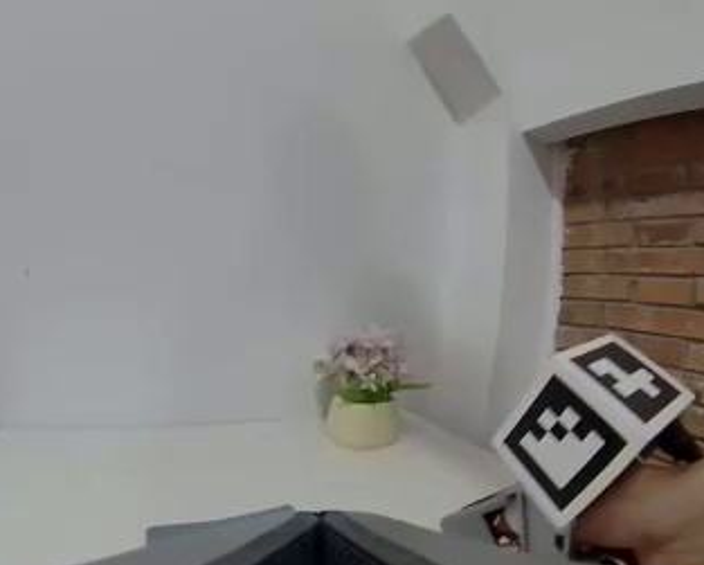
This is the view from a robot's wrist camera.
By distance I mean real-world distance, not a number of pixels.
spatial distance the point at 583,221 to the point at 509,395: 46.1 cm.
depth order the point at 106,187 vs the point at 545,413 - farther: The point at 106,187.
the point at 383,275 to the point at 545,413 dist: 59.1 cm.
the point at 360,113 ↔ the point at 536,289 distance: 57.0 cm.
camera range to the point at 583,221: 76.8 cm.
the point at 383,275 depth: 74.6 cm.
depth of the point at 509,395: 72.3 cm.
